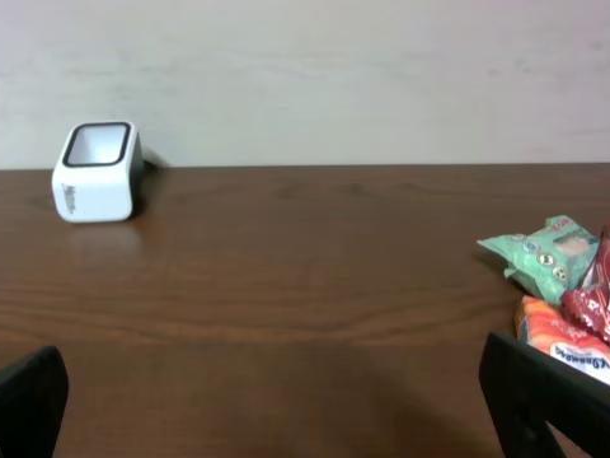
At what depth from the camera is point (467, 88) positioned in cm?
57.1

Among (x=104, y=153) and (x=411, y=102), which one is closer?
(x=104, y=153)

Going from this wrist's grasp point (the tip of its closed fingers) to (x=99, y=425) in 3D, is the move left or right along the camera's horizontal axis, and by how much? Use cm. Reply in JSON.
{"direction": "left", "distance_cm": 12.3}

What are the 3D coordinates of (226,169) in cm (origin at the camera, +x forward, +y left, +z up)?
(59.6, 11.5, 8.6)

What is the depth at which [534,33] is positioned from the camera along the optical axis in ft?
1.773

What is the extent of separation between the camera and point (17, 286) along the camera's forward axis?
1.190 ft

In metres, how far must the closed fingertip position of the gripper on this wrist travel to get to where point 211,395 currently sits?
0.207

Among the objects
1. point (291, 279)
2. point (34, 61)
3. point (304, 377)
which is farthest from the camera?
point (34, 61)

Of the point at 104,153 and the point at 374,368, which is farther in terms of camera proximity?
the point at 104,153

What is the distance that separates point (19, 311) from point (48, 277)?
0.153 feet

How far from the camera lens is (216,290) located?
369 mm

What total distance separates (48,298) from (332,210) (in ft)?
1.030

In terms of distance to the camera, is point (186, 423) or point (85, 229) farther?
point (85, 229)

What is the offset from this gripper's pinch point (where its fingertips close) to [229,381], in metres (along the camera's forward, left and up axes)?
(0.193, 0.044, -0.073)

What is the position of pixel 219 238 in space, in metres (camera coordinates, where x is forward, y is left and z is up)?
(0.442, 0.094, -0.010)

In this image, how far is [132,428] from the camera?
254 mm

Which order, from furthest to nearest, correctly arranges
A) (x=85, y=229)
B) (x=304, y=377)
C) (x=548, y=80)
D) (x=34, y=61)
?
(x=548, y=80)
(x=34, y=61)
(x=85, y=229)
(x=304, y=377)

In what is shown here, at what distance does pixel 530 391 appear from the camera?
0.261 ft

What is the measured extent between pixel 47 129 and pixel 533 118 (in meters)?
0.683

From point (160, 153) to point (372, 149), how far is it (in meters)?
0.308

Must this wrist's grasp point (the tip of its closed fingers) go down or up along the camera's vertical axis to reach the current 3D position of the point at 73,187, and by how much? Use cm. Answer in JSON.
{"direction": "up", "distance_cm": 8.0}

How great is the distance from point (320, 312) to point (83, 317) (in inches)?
7.95

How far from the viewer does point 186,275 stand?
0.386 m

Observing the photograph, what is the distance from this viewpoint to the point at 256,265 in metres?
0.403

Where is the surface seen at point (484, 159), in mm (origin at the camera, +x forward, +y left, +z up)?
(627, -260, 101)

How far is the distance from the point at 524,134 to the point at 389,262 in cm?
34.3

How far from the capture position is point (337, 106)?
0.568m
